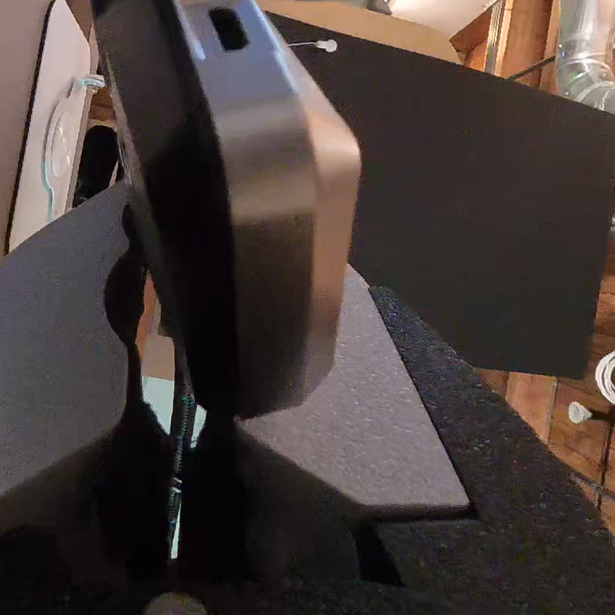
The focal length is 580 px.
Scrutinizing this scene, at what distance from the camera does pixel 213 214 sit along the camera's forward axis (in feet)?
0.164

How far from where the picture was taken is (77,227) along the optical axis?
0.101m

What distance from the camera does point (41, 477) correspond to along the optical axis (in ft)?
0.211

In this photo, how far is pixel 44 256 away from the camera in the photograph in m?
0.093
